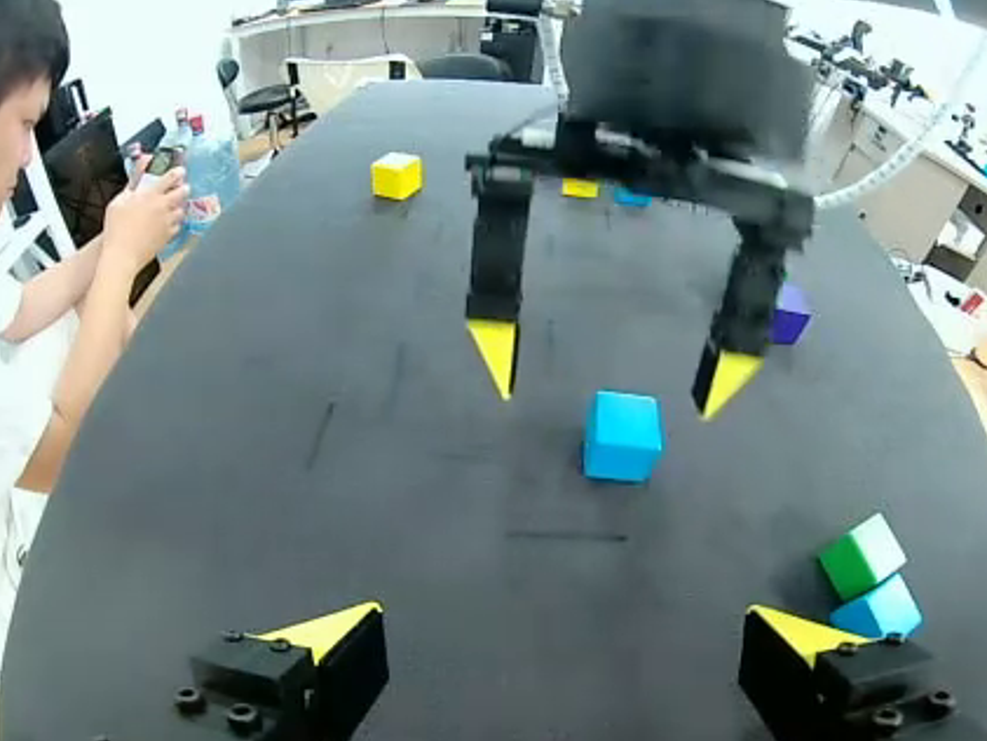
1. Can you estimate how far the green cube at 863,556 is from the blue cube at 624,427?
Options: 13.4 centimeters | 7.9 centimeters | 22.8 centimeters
13.4 centimeters
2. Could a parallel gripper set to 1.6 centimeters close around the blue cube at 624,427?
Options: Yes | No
No
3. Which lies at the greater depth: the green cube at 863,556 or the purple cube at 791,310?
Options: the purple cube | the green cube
the purple cube
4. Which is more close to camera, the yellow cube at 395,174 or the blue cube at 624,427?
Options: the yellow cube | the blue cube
the blue cube
